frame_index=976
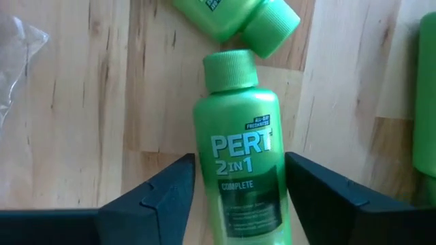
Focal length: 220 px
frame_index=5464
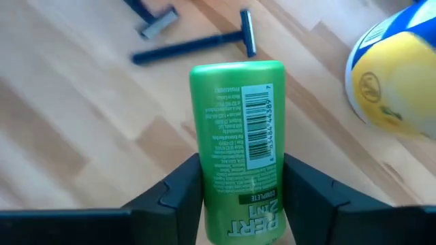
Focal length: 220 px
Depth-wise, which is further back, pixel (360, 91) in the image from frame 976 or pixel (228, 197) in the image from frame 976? Pixel (360, 91) in the image from frame 976.
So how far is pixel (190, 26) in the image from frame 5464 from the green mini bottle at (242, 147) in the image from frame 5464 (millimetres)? Close to 165mm.
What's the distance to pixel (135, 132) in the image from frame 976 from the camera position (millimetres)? Somewhere near 108mm.
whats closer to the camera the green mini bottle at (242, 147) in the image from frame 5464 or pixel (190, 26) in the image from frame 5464 The closer one is the green mini bottle at (242, 147) in the image from frame 5464.
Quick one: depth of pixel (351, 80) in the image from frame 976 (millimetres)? Roughly 112mm.
